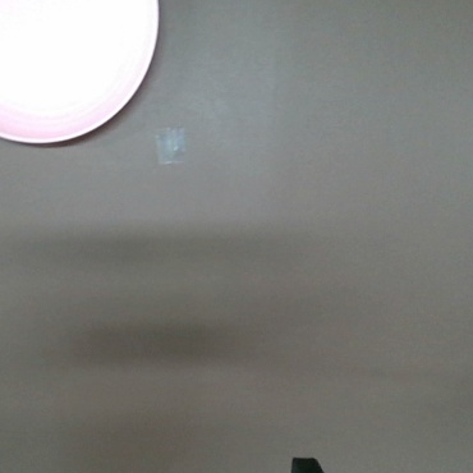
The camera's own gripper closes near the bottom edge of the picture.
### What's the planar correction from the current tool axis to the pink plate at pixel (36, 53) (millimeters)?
left 107 millimeters and up 227 millimeters

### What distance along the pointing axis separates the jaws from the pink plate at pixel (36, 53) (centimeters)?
26.5 centimeters

